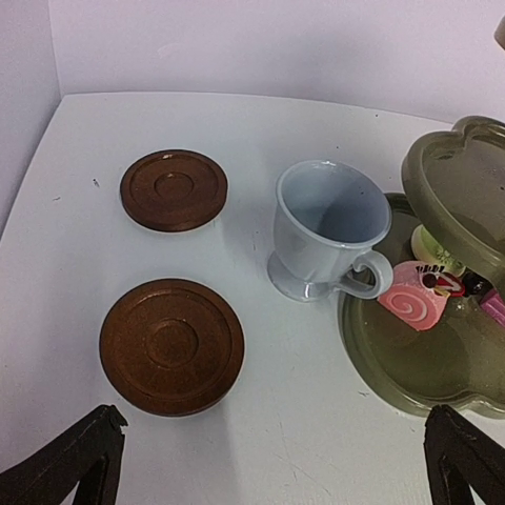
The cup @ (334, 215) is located 9 inches from the end effector's fingertips.
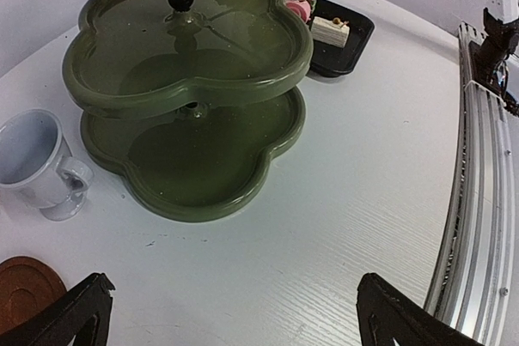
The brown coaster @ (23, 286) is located 10 inches from the end effector's fingertips.
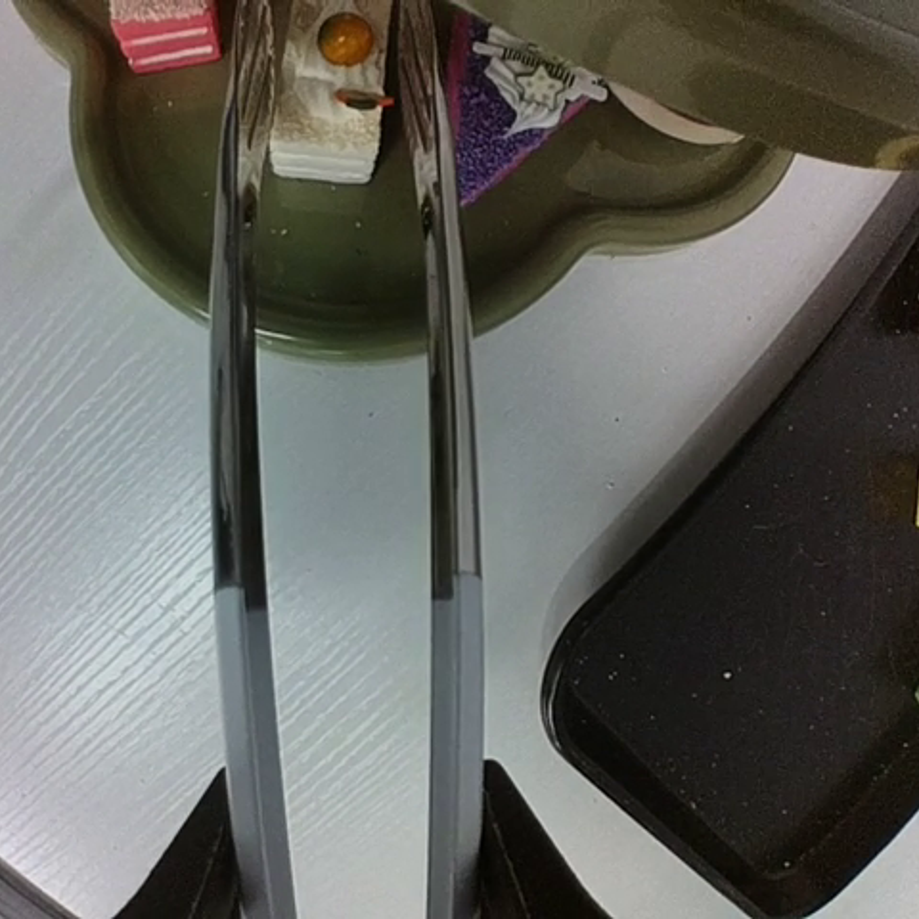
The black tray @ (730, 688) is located 7 inches from the end effector's fingertips.
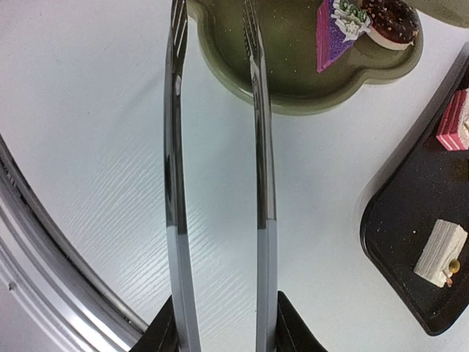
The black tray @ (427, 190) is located 10 inches from the end effector's fingertips.
